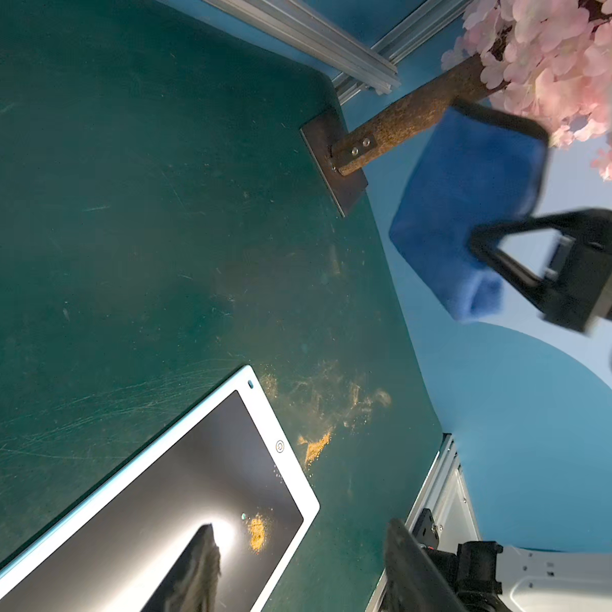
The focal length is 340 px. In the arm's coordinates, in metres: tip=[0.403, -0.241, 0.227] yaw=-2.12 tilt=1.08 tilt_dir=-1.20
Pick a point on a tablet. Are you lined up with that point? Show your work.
Tablet: at (221, 473)
Spot straight below the gripper: (68, 476)
Error right in the picture ≈ 0.122 m
Error up in the picture ≈ -0.005 m
Picture right, in the arm's axes = (cos(yaw), sin(yaw)) = (cos(-2.12), sin(-2.12)) = (-0.522, -0.853)
Picture up, in the arm's axes = (-sin(yaw), cos(yaw)) = (0.853, -0.522)
Move = error right × picture right + error up × picture up = 0.122 × (-0.522, -0.853) + (-0.005) × (0.853, -0.522) = (-0.068, -0.101) m
New position = tip + move = (0.403, -0.241) + (-0.068, -0.101) = (0.335, -0.342) m
Distance to move = √((-0.068)² + (-0.101)²) = 0.122 m
Lined up (within 0.02 m)? 0.122 ≥ 0.02, so no
